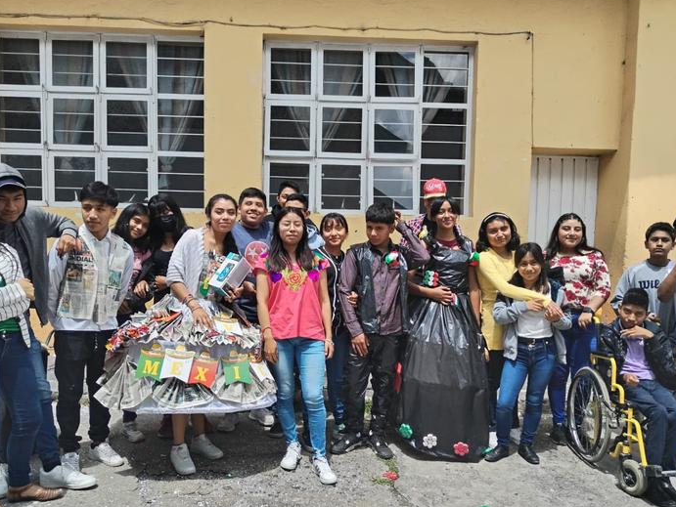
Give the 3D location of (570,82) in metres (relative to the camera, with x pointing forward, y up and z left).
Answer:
(6.71, 1.96, -2.67)

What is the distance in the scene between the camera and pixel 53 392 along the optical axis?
17.4ft

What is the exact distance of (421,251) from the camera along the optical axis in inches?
162

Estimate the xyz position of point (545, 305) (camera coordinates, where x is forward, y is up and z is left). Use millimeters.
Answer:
(3923, -353, -1409)

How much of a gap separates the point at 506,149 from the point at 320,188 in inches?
86.0

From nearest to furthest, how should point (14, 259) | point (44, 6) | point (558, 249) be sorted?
point (14, 259) → point (558, 249) → point (44, 6)

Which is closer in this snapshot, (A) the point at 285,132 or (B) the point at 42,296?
(B) the point at 42,296

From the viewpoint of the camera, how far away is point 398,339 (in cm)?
411

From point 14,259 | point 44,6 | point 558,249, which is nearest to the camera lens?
point 14,259

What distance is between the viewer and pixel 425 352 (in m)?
4.01

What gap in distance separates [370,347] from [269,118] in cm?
371

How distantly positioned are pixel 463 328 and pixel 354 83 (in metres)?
3.87

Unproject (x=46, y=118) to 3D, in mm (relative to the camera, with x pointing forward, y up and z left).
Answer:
(6736, 1553, 3360)

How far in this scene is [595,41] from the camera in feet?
22.0

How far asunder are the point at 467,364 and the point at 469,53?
14.2ft

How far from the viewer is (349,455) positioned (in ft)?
13.2

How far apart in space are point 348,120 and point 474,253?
3.27 meters

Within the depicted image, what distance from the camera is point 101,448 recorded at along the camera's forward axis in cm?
385

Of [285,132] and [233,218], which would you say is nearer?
[233,218]

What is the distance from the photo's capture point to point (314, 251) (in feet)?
12.9

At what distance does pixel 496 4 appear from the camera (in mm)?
6677

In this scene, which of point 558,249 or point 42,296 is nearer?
point 42,296

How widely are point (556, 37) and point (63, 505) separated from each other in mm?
6593
